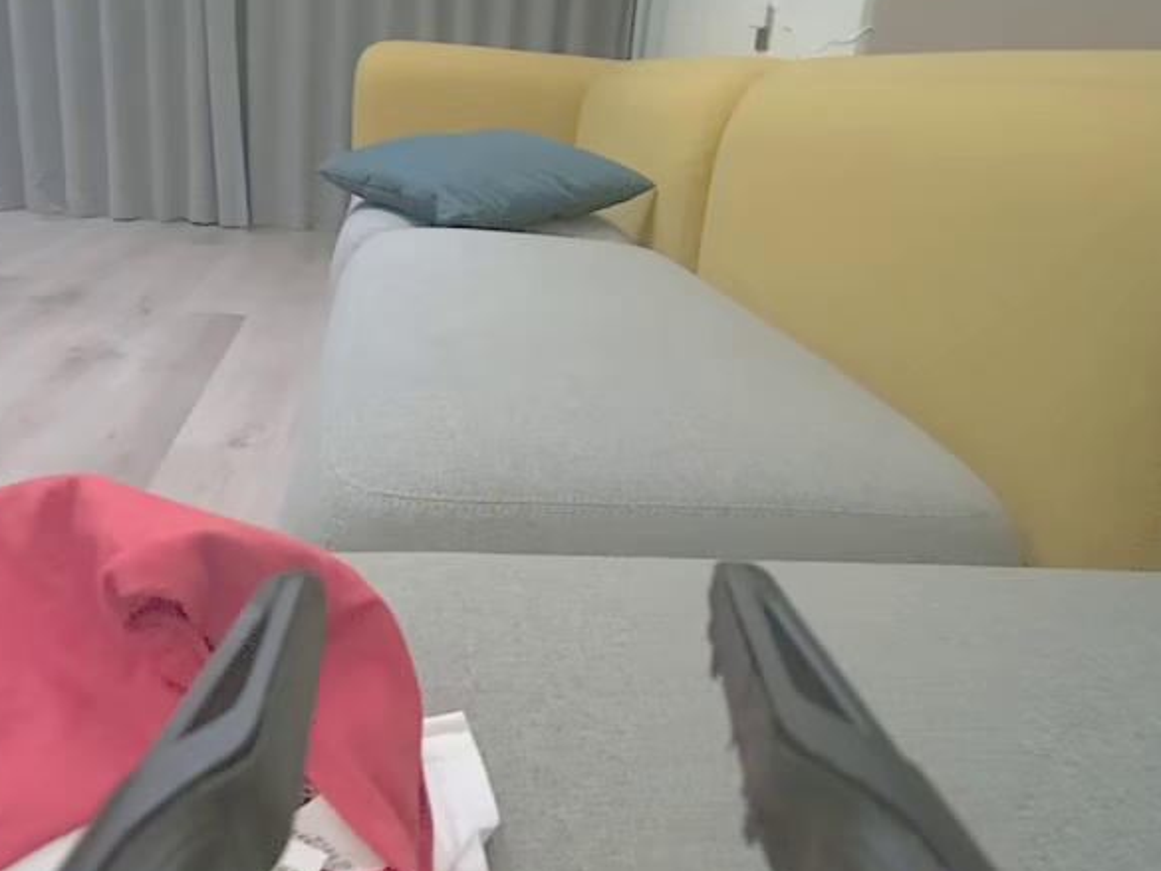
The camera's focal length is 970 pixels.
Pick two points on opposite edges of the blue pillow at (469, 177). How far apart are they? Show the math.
Physical size ≈ 63.7 cm
Opposite edges: (320, 170), (651, 186)
Apparent size = √((651 - 320)² + (186 - 170)²) = 331 px
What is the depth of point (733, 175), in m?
1.532
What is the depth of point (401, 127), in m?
2.766
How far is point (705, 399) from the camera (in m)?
0.799
